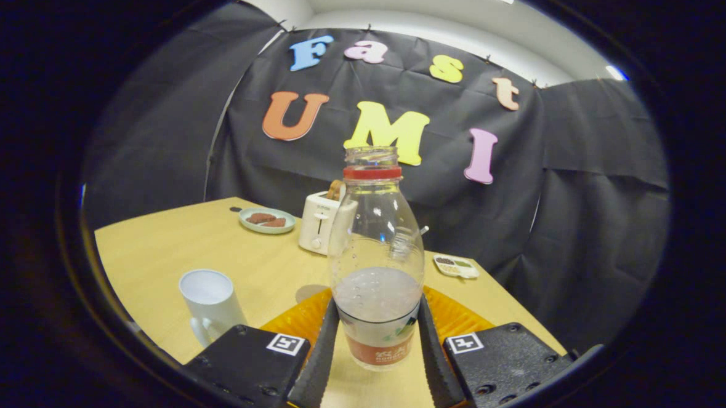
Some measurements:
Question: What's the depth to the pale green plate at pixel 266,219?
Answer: It's 649 mm away.

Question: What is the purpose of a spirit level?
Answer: A spirit level is used to check whether a surface is horizontal or vertical.

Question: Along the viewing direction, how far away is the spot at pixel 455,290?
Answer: It's 428 mm away.

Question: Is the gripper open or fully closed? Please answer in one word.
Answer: Open

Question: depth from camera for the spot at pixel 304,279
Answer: I'd say 381 mm.

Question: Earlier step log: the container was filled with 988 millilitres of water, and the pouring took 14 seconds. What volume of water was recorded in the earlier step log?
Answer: The recorded volume of water was 988 millilitres.

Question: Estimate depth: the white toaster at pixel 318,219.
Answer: That's 495 mm.

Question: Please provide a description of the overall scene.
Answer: A gripper is positioned around a clear bottle above a light wooden table, on which a white cup, a toaster, a plate of food and a small divided dish are also placed. Black fabric hangs behind the table, and large colourful letters are attached to it.

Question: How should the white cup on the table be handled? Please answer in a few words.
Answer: Grasp it gently and keep it upright.

